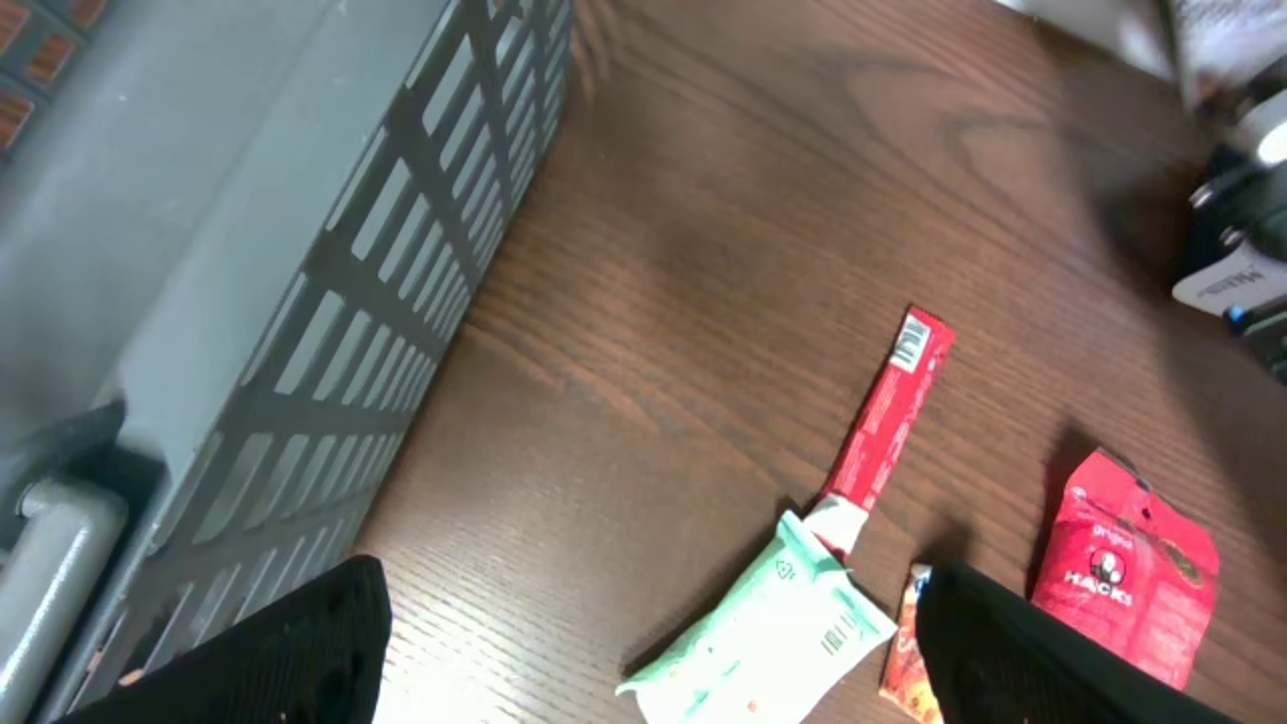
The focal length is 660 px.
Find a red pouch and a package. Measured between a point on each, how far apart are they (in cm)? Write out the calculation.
Red pouch: at (1133, 562), depth ≈ 33.7 cm
Package: at (753, 664), depth ≈ 33.0 cm
Gap in the image plane ≈ 20.6 cm
Depth gap = 33.7 − 33.0 = 0.7 cm
Total distance = √(gap in the image plane² + depth gap²) = √(20.6² + 0.7²) = 20.6 cm
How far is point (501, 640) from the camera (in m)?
0.344
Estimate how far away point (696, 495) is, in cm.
36.4
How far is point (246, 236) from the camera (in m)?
0.091
